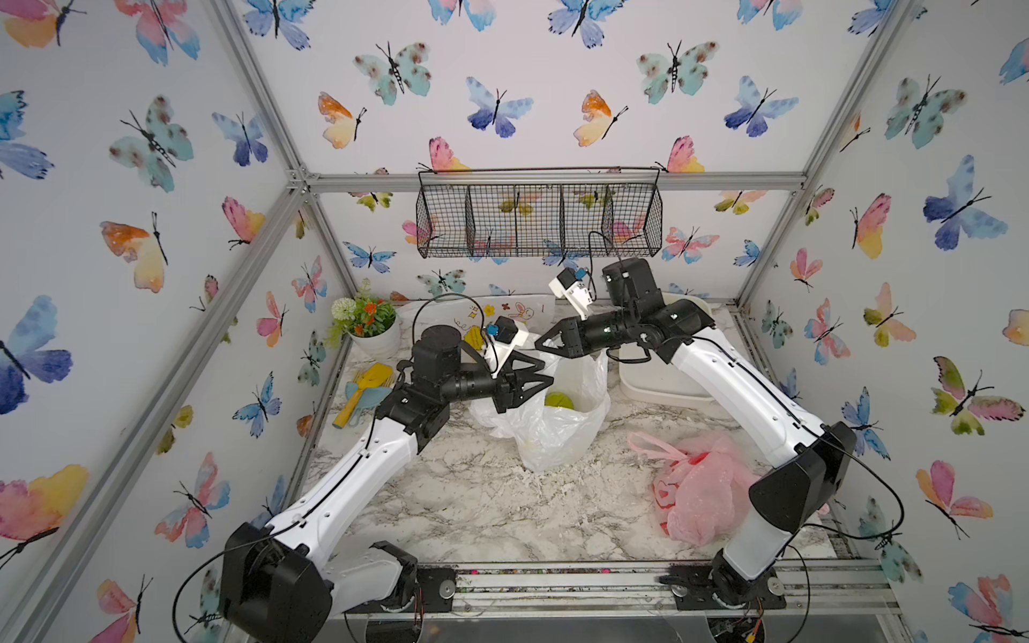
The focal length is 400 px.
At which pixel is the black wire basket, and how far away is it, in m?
(470, 213), 0.997 m
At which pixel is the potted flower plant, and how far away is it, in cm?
(367, 320), 97.6 cm
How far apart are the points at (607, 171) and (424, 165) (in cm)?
43.1
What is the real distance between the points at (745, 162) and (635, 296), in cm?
59.3
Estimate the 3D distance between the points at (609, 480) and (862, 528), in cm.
51.7
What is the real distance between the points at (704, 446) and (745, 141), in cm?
67.5
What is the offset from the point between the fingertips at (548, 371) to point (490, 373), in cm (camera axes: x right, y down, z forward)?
-9.4, -0.1, -5.8
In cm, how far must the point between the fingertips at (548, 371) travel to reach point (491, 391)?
11.0
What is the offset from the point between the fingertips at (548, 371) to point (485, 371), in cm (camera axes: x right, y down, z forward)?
-10.2, -0.5, -5.7
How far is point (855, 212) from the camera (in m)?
0.835
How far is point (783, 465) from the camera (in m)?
0.454
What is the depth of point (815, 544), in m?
0.807
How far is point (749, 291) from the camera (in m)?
1.212
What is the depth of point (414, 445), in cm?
53.7
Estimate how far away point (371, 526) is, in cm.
83.1
